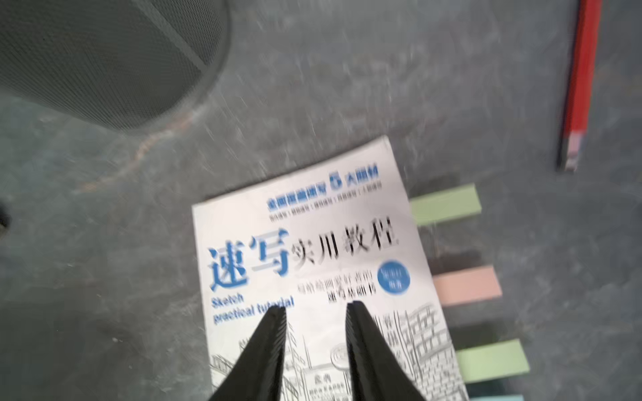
<question>Kindly provide the distance between the book at (308, 243) and the pale green sticky note at (451, 204). (in centimeters)</question>
<answer>12 centimeters.</answer>
<question>need width of the pale green sticky note at (451, 204)
(in centimeters)</question>
<answer>2 centimeters.</answer>
<question>Checking: how far is the book from my camera right now in centimeters?</question>
<answer>19 centimeters.</answer>
